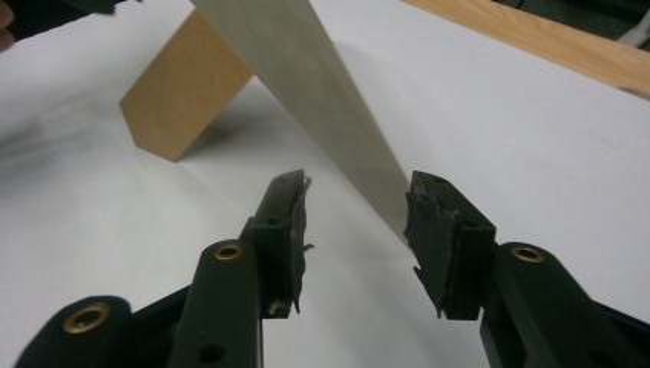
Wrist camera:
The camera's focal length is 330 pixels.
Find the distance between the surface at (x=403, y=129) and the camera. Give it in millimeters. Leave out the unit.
266
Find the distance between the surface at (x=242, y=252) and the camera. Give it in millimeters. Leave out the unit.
68
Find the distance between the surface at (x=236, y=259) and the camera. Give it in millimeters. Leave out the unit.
65
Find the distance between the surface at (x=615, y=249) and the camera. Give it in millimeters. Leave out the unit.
193
